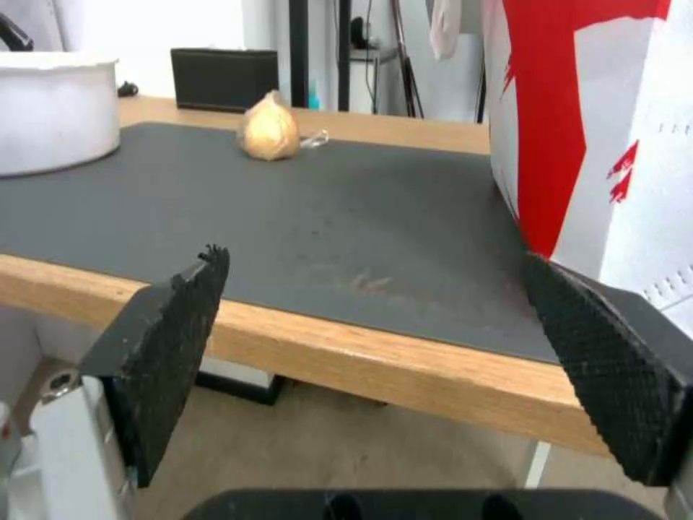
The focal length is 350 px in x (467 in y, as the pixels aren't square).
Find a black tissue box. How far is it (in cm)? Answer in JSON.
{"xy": [213, 78], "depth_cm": 75.7}
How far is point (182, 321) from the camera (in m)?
0.092
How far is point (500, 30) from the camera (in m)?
0.257
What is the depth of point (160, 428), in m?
0.081
